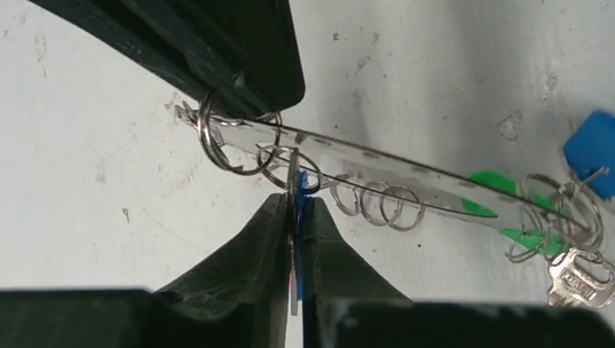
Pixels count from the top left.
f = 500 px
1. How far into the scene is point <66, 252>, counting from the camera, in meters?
0.417m.
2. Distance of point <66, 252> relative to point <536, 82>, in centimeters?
38.0cm.
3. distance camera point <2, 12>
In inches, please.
16.6in.
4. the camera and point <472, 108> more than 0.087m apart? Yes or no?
Yes.
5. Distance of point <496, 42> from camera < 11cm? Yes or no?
No.
